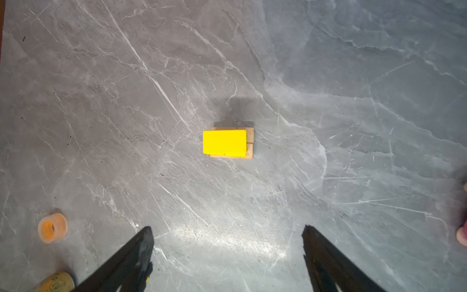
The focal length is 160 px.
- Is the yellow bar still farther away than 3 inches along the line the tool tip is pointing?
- Yes.
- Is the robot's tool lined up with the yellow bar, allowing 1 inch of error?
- Yes.
